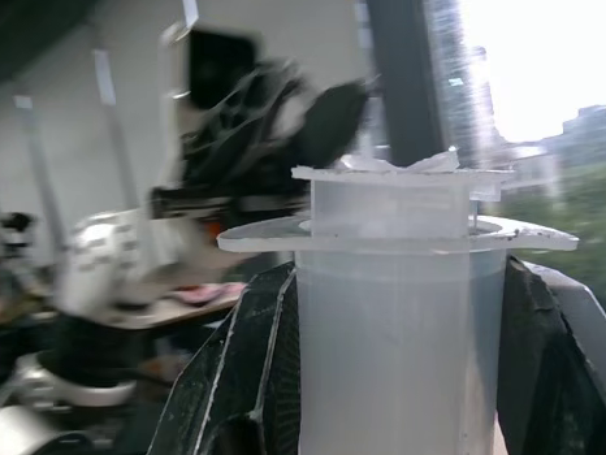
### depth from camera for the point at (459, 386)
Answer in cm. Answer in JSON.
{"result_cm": 7.7}

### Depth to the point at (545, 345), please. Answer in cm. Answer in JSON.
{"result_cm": 6.7}

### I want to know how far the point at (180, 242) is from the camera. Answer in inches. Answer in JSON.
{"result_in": 10.1}

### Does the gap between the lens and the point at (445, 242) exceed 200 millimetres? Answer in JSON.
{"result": false}

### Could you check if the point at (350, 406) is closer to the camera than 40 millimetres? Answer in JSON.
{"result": false}

